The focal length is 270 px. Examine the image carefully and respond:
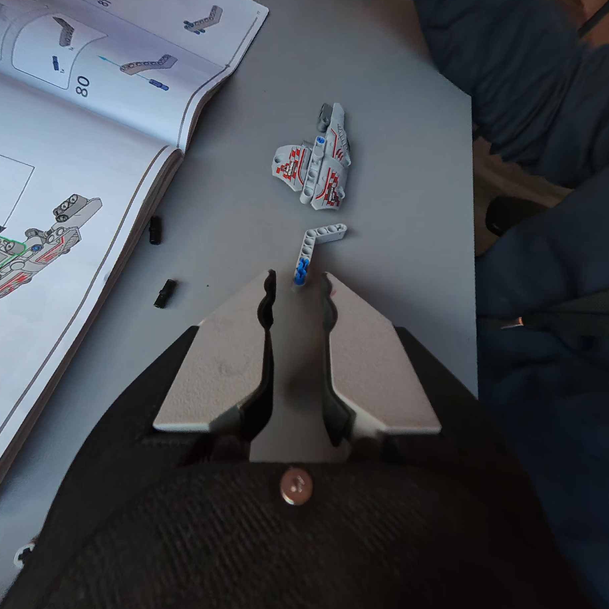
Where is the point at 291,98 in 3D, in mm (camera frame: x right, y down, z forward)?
(-11, -169, 216)

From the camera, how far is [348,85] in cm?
24.1

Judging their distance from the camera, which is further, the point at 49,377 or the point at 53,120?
the point at 53,120

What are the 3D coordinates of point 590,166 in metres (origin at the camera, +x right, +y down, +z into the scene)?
(0.311, -0.151, 0.296)

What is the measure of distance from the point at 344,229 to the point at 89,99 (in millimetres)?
172

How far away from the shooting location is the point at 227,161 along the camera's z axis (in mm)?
180

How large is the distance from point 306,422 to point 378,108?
0.271 m

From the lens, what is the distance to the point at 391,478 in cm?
5.2

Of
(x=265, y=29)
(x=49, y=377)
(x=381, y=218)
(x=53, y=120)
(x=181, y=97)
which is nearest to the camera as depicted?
(x=49, y=377)

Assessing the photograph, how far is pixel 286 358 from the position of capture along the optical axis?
0.155 metres

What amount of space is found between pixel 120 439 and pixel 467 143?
35.2 cm

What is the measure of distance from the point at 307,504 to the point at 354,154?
0.774 feet

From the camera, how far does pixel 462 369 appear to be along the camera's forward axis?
0.622ft

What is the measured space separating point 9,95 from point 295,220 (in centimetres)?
16.2

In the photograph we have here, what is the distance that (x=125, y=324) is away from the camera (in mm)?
135

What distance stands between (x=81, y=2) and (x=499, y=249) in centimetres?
38.6

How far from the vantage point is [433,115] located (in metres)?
0.267

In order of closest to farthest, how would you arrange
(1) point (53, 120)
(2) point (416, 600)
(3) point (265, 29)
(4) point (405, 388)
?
(2) point (416, 600) < (4) point (405, 388) < (1) point (53, 120) < (3) point (265, 29)

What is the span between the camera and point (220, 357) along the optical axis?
0.270ft

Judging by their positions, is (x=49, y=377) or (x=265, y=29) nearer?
(x=49, y=377)

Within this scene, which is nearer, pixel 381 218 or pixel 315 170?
pixel 315 170

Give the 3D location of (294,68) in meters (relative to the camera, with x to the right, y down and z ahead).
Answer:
(-0.009, -0.203, 0.226)

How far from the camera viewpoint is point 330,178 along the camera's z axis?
18.3cm
